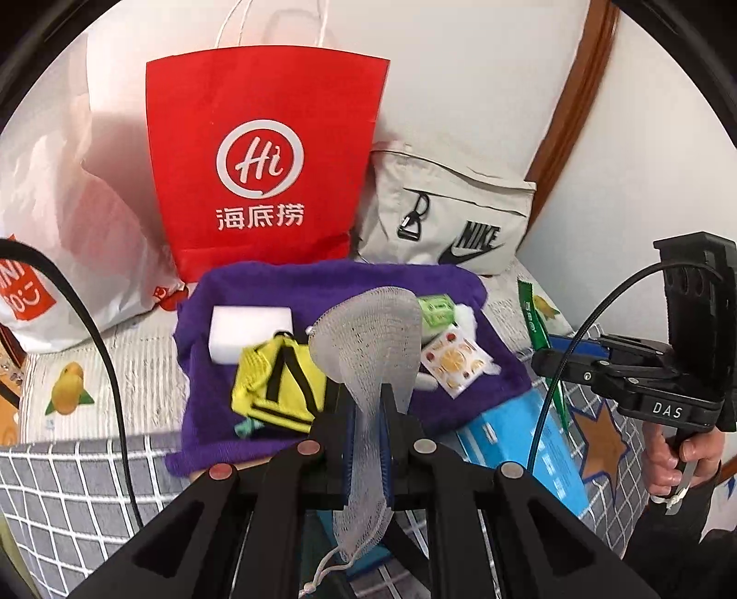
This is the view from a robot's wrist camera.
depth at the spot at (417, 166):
312 millimeters.
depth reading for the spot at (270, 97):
179 millimeters.
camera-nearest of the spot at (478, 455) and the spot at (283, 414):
The spot at (283, 414).
